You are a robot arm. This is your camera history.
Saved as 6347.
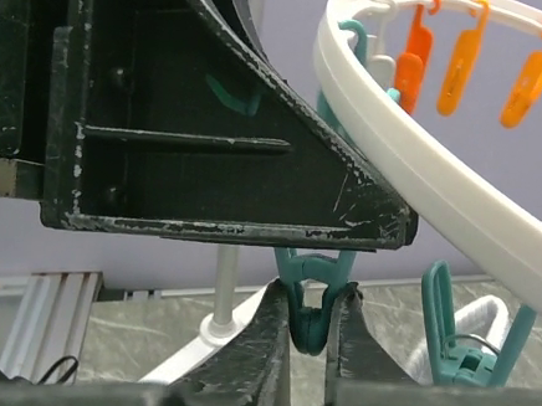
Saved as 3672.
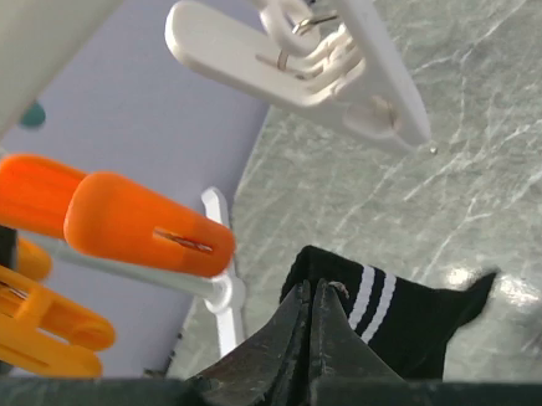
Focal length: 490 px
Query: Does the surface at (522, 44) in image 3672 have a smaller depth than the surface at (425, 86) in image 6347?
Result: yes
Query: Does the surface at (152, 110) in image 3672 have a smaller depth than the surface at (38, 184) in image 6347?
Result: no
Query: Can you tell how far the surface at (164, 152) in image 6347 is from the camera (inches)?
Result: 5.1 inches
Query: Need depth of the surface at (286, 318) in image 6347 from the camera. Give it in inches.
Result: 4.4 inches
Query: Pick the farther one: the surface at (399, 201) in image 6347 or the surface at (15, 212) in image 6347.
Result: the surface at (15, 212) in image 6347
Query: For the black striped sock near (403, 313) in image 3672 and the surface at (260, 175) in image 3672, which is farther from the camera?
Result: the surface at (260, 175) in image 3672
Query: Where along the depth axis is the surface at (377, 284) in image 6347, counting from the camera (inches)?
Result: 30.1 inches
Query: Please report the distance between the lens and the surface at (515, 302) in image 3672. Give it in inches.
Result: 16.6 inches
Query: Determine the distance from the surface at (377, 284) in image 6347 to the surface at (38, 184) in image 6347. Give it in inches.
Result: 27.3 inches
